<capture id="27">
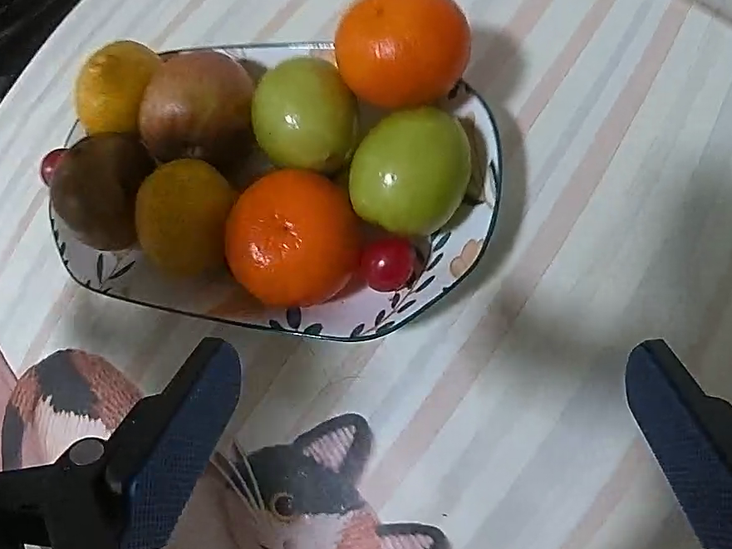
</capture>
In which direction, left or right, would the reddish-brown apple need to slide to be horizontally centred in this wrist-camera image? Right
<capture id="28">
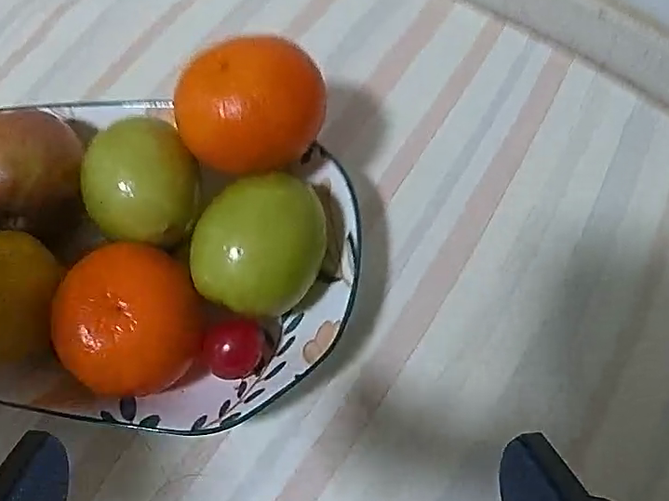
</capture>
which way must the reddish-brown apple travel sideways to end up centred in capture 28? Right
